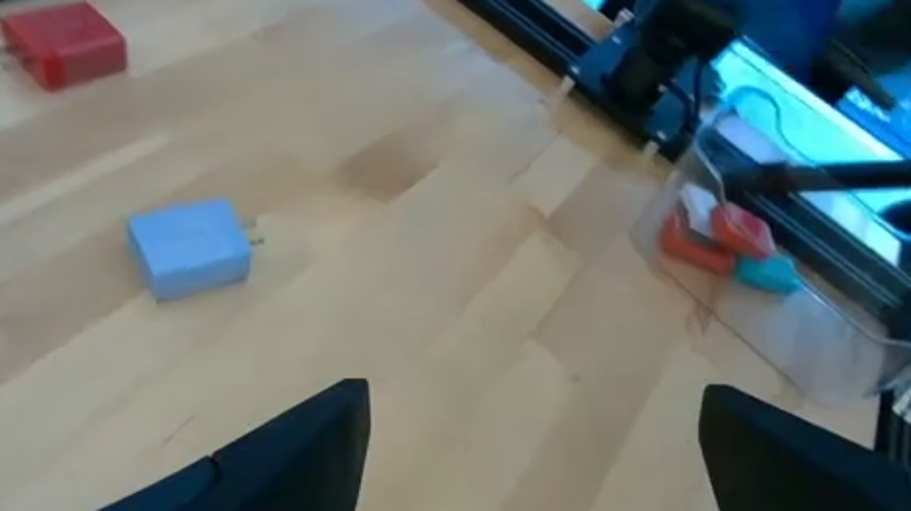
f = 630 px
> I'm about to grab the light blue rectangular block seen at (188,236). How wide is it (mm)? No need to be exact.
Something like 58 mm.
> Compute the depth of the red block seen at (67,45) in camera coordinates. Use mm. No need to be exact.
Looks like 400 mm.
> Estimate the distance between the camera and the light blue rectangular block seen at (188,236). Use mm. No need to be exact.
357 mm from the camera.
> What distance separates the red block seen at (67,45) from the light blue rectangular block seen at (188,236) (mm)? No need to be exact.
About 166 mm, straight-line.
